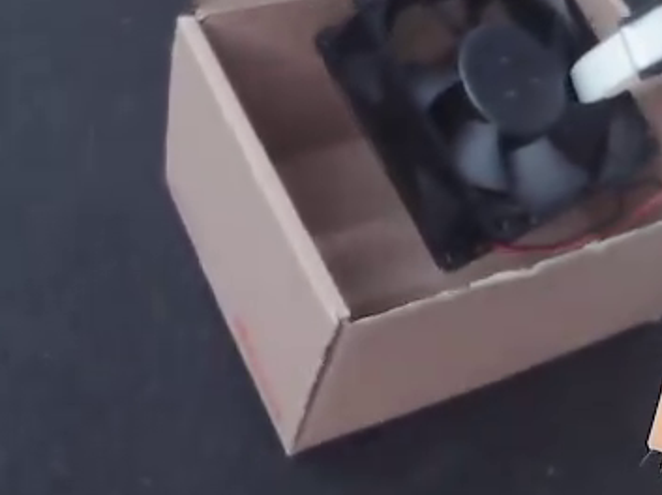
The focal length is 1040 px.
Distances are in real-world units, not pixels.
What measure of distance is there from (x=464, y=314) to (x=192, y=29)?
126 mm

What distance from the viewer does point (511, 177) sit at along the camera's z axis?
1.094 feet

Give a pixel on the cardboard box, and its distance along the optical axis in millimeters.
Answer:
(250, 265), 333 millimeters

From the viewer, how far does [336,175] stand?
0.42 meters

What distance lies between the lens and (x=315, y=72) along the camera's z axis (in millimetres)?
386

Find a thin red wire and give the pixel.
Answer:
(548, 246)

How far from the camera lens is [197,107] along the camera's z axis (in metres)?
0.34

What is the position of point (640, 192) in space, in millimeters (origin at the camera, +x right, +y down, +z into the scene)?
(121, -20, 387)

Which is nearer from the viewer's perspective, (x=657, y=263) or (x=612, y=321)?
(x=657, y=263)

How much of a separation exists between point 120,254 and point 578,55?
0.18 m

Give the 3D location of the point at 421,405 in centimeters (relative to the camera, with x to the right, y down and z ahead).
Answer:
(3.3, 5.8, 37.3)

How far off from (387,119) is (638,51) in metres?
0.09

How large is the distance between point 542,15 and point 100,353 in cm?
19.8

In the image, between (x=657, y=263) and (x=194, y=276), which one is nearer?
(x=657, y=263)

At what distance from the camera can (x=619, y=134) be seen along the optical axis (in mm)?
346

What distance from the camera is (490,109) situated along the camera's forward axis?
328 mm

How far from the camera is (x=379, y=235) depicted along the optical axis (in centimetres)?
41.2

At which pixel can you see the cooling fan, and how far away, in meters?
(497, 96), 0.330 meters

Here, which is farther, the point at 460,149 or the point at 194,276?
the point at 194,276

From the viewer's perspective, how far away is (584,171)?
0.34 m
